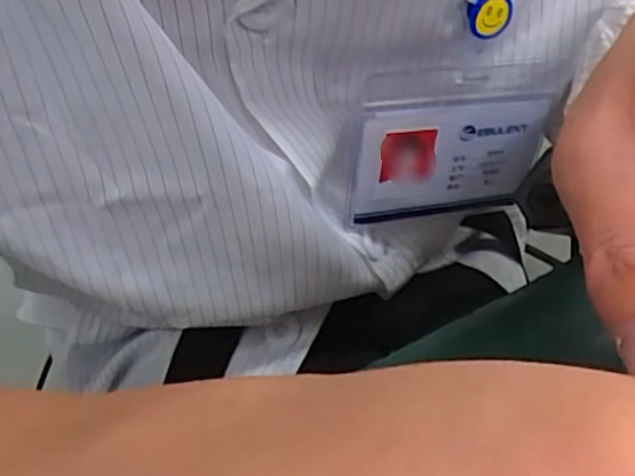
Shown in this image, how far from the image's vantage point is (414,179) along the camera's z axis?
0.307 metres

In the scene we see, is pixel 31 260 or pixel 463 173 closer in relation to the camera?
pixel 31 260

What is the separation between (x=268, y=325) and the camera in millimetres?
377

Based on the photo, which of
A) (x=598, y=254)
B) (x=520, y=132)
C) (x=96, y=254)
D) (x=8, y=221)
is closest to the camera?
(x=598, y=254)

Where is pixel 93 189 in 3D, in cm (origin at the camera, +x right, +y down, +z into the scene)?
(-7.9, -1.7, 23.5)

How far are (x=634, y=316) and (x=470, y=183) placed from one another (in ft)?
0.650

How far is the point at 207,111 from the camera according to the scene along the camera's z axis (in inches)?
10.17

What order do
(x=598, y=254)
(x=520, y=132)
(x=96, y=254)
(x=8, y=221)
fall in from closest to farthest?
(x=598, y=254), (x=8, y=221), (x=96, y=254), (x=520, y=132)

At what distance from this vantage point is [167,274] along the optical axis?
10.77 inches

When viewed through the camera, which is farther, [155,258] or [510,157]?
[510,157]

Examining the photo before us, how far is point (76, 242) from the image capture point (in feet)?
0.811

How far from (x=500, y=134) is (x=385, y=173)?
0.189ft

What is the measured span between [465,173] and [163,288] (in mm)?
150

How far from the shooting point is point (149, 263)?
0.266m

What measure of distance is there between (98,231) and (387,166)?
0.416ft

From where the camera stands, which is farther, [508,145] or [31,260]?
[508,145]

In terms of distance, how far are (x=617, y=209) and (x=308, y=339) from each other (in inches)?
10.33

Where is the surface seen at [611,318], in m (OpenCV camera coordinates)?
(0.059, 0.016, 0.129)

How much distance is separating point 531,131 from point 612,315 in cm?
19.3

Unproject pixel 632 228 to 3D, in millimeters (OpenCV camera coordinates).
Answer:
(64, -2, 130)

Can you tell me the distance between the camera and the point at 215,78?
256mm

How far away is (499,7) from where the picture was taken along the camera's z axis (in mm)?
253

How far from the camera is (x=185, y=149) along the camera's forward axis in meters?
0.256
